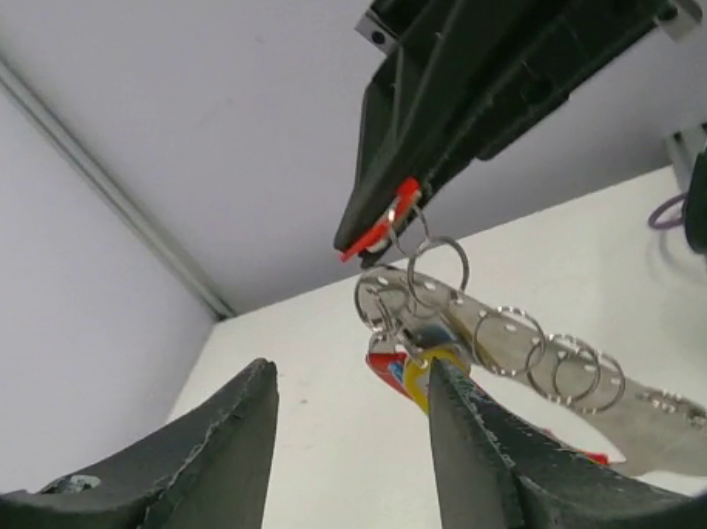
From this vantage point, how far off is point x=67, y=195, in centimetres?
86.6 cm or so.
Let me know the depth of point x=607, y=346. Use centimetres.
Close to 53.1 cm.
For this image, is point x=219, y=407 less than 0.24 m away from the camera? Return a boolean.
True
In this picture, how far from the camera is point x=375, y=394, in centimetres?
It's 65.0 cm away.
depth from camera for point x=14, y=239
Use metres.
Roughly 0.778 m.
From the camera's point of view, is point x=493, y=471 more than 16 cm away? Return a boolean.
False
